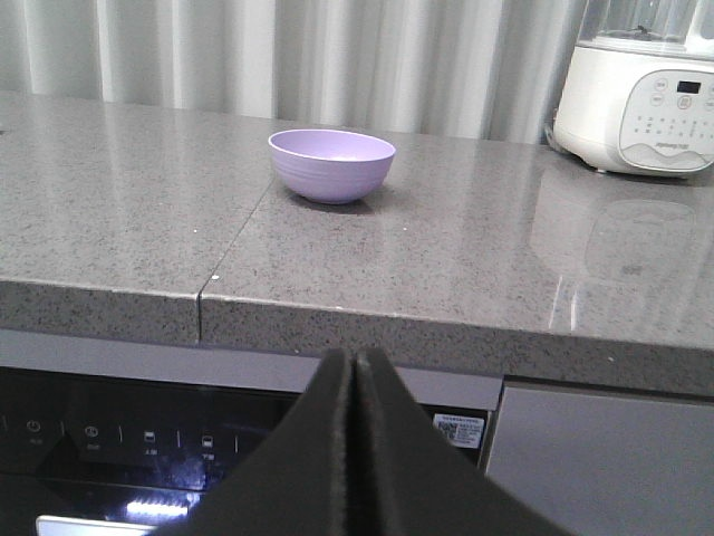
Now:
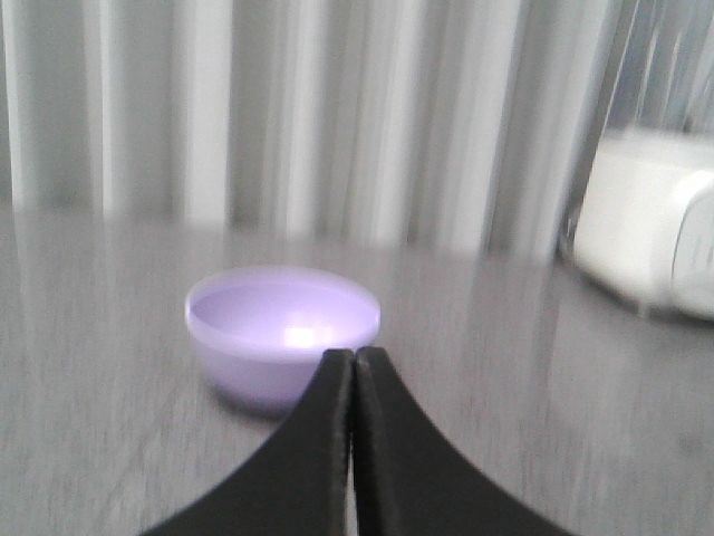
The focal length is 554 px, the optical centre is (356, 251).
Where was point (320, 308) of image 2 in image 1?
[354, 151]
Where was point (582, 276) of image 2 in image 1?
[560, 148]
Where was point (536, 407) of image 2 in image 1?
[500, 211]
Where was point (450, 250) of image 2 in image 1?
[454, 137]
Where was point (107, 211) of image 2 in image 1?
[177, 107]
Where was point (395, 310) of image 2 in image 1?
[407, 167]
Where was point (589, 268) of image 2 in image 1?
[563, 139]
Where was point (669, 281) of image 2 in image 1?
[618, 145]
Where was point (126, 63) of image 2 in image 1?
out of view
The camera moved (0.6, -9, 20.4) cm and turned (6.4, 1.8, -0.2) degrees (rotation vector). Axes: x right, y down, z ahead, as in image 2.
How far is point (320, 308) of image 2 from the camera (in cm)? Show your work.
In image 1: (354, 151)
Lens distortion: small
Without the rotation = (354, 151) rotated by (-6.4, -1.8, 0.2) degrees = (337, 214)
Disparity in y = 214 - 308 = -94 px
Pixels from centre = 214 - 251 = -37 px
Depth = (focal length * move down - pixels from centre * move ahead) / disparity = (554 * (-9) - (-37) * 20.4) / (-94) = (-4986 - (-754.8)) / (-94) = -4231.2 / (-94) = 45.0 cm
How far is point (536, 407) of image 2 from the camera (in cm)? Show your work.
In image 1: (500, 211)
Lens distortion: small
Without the rotation = (500, 211) rotated by (-6.4, -1.8, 0.2) degrees = (481, 274)
Disparity in y = 274 - 407 = -133 px
Pixels from centre = 274 - 251 = 23 px
Depth = (focal length * move down - pixels from centre * move ahead) / disparity = (554 * (-9) - 23 * 20.4) / (-133) = (-4986 - 469.2) / (-133) = -5455.2 / (-133) = 41.0 cm
